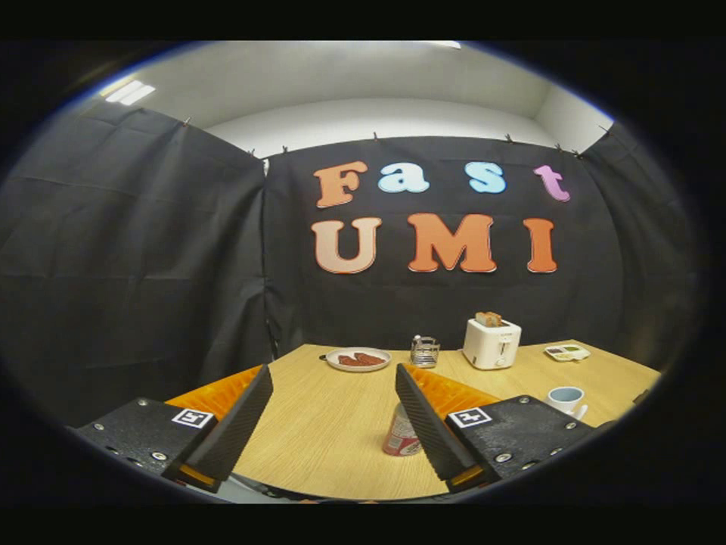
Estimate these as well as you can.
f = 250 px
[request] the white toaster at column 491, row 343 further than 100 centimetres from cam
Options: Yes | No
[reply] No
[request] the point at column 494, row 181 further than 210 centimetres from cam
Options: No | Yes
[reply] No
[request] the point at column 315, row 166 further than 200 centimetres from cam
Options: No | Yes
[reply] No
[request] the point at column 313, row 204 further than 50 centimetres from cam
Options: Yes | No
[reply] Yes
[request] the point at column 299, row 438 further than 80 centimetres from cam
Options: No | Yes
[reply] No
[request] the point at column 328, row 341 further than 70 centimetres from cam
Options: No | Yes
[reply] Yes
